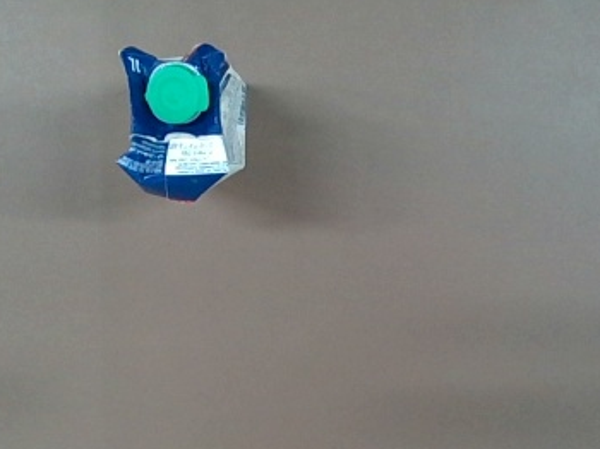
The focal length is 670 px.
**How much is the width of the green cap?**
It's about 3.4 centimeters across.

